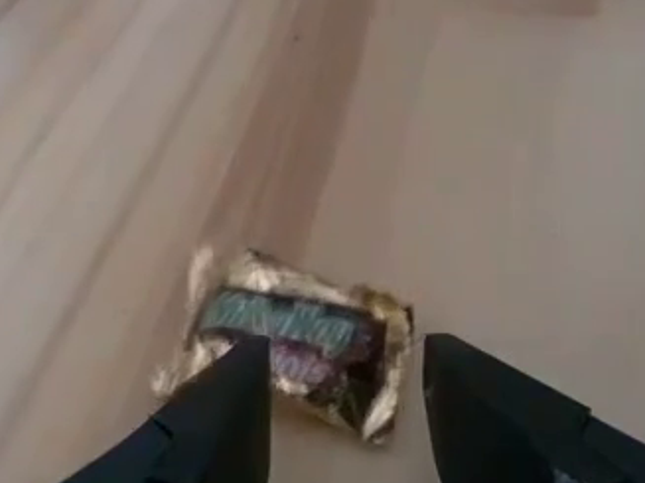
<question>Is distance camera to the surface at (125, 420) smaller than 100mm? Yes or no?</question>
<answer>No.</answer>
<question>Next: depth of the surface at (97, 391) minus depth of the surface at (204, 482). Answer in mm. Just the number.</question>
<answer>74</answer>
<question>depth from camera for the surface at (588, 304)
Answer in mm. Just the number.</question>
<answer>135</answer>
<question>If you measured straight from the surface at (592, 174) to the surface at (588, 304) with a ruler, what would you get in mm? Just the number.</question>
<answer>37</answer>
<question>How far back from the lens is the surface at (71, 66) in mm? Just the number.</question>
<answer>210</answer>
